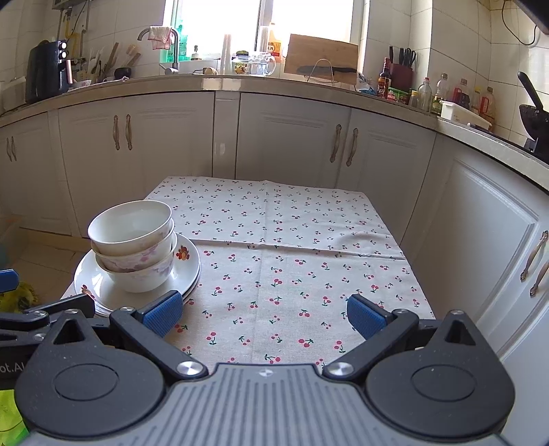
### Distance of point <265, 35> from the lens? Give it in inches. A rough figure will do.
about 38 in

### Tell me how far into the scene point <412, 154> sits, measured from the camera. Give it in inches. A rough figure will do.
about 33 in

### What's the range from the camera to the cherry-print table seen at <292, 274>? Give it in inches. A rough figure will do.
about 15 in

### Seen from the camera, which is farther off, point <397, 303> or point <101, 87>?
point <101, 87>

